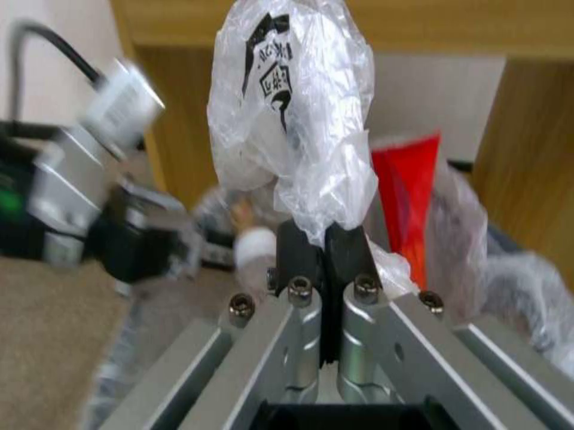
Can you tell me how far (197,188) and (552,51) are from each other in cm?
41.7

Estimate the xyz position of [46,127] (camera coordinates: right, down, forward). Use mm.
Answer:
(-860, -231, 1033)

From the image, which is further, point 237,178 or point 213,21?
point 213,21

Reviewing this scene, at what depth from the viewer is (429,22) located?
0.795 ft

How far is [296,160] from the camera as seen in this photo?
0.435 ft

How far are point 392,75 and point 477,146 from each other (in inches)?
11.31

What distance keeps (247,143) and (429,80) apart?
742 millimetres

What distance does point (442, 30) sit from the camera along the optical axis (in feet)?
0.794

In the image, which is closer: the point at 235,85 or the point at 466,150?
the point at 235,85

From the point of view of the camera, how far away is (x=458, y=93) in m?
0.738

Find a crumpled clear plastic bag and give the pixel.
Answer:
(293, 120)

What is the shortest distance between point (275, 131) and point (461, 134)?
0.820 meters

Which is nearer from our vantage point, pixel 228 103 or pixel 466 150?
pixel 228 103

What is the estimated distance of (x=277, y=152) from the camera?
0.135m

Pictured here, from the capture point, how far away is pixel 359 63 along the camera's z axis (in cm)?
13.0

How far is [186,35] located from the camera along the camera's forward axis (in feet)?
0.962

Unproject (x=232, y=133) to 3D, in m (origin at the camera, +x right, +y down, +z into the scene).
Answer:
(-0.027, -0.030, 0.145)

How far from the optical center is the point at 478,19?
234 mm
